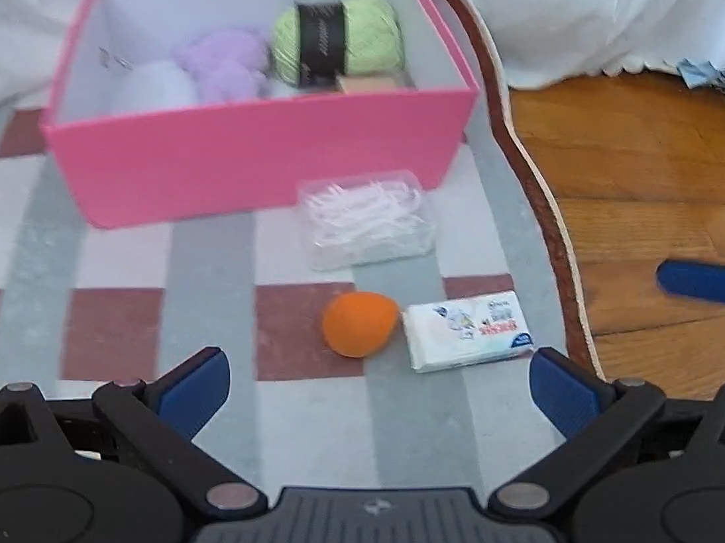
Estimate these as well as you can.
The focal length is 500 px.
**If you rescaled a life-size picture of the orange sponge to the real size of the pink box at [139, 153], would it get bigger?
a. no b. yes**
b.

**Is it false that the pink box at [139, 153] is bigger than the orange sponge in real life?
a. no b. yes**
a.

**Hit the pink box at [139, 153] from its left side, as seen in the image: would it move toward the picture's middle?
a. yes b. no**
a.

